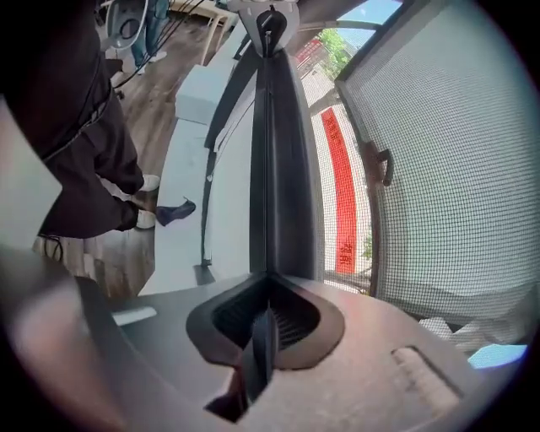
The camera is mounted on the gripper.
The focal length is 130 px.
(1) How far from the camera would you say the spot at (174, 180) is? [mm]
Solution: 708 mm.
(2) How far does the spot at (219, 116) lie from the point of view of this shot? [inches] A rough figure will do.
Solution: 24 in.
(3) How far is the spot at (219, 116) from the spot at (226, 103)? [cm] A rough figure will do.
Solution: 10 cm.
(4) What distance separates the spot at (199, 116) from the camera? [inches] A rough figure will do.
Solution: 30 in.
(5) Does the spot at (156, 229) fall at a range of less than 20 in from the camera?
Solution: No.
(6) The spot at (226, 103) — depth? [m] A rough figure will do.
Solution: 0.54 m.
